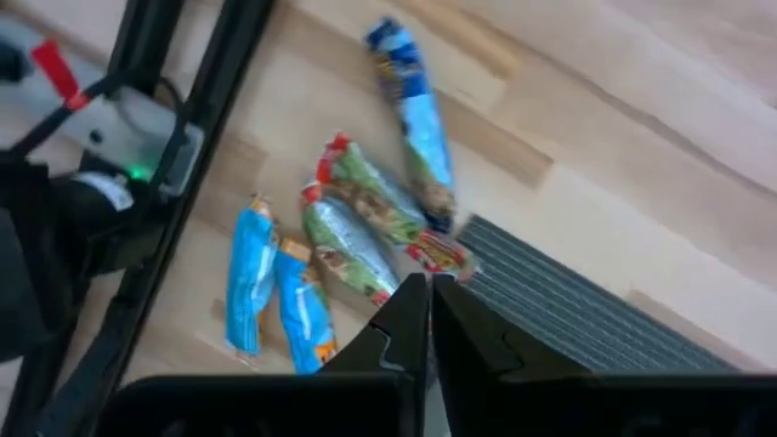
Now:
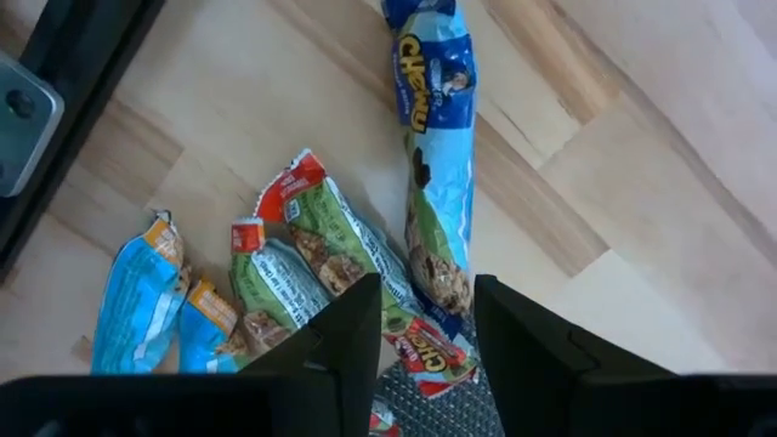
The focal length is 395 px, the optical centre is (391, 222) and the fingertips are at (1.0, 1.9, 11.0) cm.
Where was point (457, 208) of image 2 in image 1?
[430, 145]
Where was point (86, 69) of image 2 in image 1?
[212, 114]
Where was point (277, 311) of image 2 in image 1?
[335, 241]
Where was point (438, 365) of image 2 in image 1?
[450, 265]
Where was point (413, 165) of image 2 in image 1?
[400, 126]
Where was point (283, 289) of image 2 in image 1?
[337, 226]
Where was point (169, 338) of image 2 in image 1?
[271, 282]
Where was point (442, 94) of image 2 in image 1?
[405, 78]
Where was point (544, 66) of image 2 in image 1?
[472, 51]
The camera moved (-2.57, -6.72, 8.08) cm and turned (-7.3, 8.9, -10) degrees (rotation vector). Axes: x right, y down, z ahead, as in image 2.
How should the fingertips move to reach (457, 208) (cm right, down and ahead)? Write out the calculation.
In image 1: (430, 145)
Lens distortion: small
With the camera's turn undone = (430, 145) rotated by (7.3, -8.9, 10) degrees = (387, 95)
Shift in y = 95 - 208 = -113 px
Pixels from centre = 95 - 222 = -127 px
Depth = (focal length × move down - pixels from centre × move ahead) / shift = (395 × (-6.72) - (-127) × 8.08) / (-113) = (-2654.4 - (-1026.16)) / (-113) = -1628.24 / (-113) = 14.4 cm
Right of the camera = (x - centre x) × depth / focal length = (457 - 391) × 14.4 / 395 = 2.4 cm
Down from the camera = (y - centre y) × depth / focal length = (208 - 222) × 14.4 / 395 = -0.5 cm
Offset = (right, down, depth) - fingertips = (2.4, -0.5, 14.4) - (1.0, 1.9, 11.0) = (1.4, -2.4, 3.4) cm
If I closed now, would that point be between the fingertips? no
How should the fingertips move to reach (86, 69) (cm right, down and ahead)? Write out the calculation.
In image 1: (212, 114)
Lens distortion: small
With the camera's turn undone = (212, 114) rotated by (7.3, -8.9, 10) degrees = (150, 5)
Shift in x = 150 - 86 = 64 px
Pixels from centre = 150 - 391 = -241 px
Depth = (focal length × move right - pixels from centre × move ahead) / shift = (395 × (-2.57) - (-241) × 8.08) / 64 = (-1015.15 - (-1947.28)) / 64 = 932.13 / 64 = 14.6 cm
Right of the camera ≈ -11.5 cm
Down from the camera ≈ -5.7 cm
Offset = (right, down, depth) - fingertips = (-11.5, -5.7, 14.6) - (1.0, 1.9, 11.0) = (-12.5, -7.6, 3.6) cm
If I closed now, would that point be between the fingertips? no
